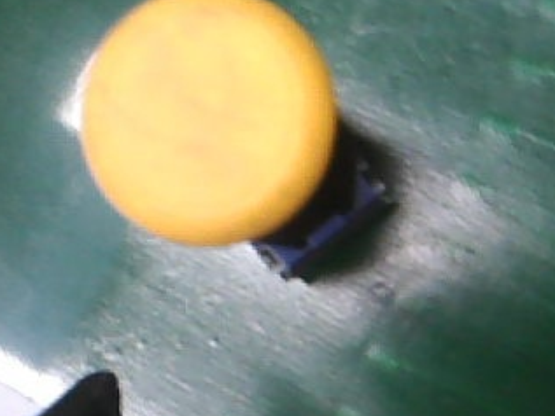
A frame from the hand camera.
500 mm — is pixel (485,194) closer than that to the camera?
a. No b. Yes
b
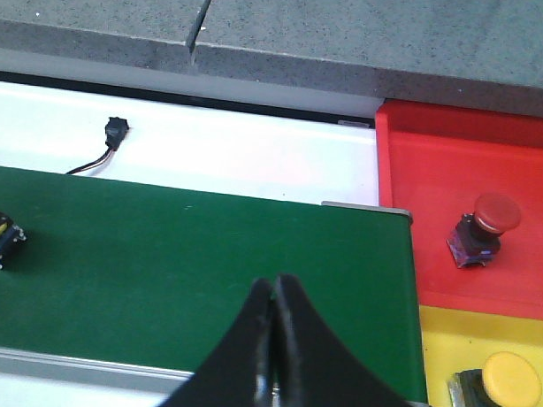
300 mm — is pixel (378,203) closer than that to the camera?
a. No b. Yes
a
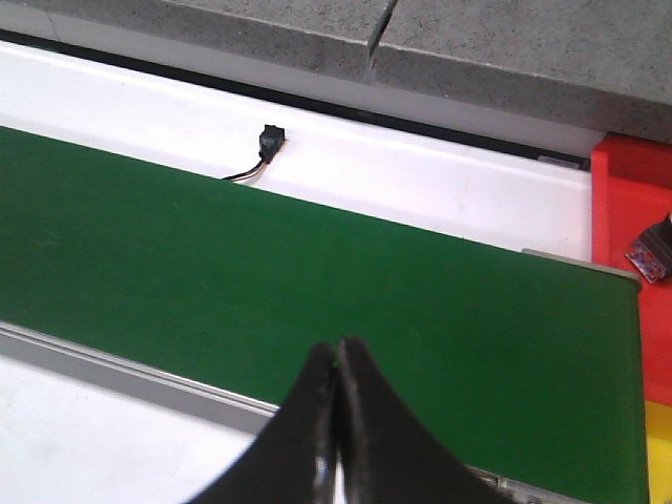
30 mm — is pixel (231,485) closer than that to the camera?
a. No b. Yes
a
